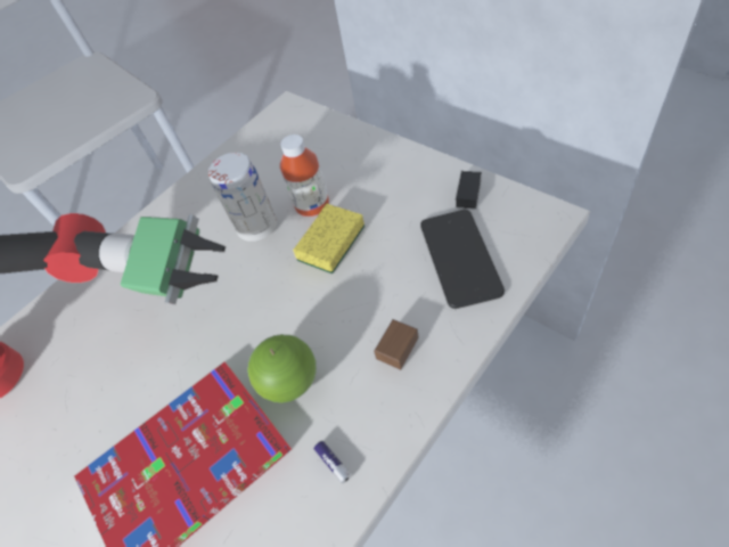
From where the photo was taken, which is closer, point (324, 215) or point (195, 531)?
point (195, 531)

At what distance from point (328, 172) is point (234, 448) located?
0.452m

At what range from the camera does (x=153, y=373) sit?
0.676 metres

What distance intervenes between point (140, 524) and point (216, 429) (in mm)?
119

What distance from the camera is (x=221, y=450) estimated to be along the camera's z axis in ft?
1.911

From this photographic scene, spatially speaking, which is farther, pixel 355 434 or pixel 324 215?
pixel 324 215

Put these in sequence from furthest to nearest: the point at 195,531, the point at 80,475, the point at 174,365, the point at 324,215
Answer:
the point at 324,215 > the point at 174,365 > the point at 80,475 > the point at 195,531

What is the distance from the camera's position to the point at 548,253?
0.694 m

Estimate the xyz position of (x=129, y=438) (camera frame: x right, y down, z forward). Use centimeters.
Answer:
(-27.2, 19.0, 60.7)

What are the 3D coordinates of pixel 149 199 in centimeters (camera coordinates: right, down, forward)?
(-75.7, -25.9, 185.1)

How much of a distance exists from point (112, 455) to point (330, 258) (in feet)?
1.149

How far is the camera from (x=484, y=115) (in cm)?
97.1

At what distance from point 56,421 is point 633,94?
0.899 metres

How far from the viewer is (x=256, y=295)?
72.4cm

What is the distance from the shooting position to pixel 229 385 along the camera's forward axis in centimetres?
62.8

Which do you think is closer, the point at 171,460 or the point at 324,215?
the point at 171,460

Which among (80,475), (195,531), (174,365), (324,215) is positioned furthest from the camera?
(324,215)

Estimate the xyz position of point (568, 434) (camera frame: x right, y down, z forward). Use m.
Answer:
(0.461, 0.363, 1.183)

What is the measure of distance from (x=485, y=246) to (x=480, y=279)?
0.181 ft

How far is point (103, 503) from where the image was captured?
0.568 meters

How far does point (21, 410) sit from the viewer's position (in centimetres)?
67.2

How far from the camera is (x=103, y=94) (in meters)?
1.438
